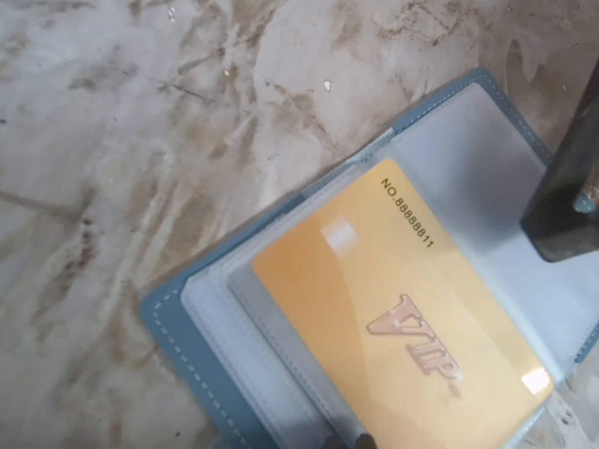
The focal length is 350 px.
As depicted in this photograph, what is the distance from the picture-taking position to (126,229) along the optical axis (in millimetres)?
113

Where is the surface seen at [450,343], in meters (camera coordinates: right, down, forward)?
(0.046, 0.034, 0.099)

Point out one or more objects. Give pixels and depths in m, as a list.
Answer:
- golden-yellow credit card (395, 331): 0.099 m

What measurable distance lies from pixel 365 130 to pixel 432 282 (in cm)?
6.1

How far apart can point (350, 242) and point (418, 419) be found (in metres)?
0.05

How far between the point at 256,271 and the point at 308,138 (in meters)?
0.05

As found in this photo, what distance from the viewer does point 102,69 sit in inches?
5.10

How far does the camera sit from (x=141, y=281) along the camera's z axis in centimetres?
10.9

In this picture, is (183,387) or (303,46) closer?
(183,387)

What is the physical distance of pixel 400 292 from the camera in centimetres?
10.2

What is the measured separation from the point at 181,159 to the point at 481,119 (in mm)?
114

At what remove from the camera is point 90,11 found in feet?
0.45

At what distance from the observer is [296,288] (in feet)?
0.34

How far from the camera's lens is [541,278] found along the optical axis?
0.12 meters

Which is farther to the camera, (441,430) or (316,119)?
(316,119)

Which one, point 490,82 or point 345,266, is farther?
point 490,82

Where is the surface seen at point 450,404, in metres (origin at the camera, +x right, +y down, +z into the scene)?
(0.044, 0.050, 0.094)

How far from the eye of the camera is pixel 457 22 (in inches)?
6.25
